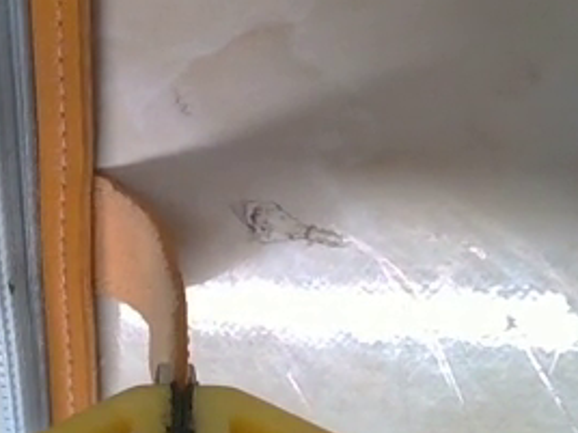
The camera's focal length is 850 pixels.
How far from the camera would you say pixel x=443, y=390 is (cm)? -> roughly 13.5 centimetres
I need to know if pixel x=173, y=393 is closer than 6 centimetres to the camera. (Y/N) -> N
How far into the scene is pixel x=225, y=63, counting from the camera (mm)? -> roughly 124 millimetres
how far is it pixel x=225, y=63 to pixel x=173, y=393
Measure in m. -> roughly 0.053 metres
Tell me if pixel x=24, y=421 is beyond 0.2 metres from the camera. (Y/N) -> N
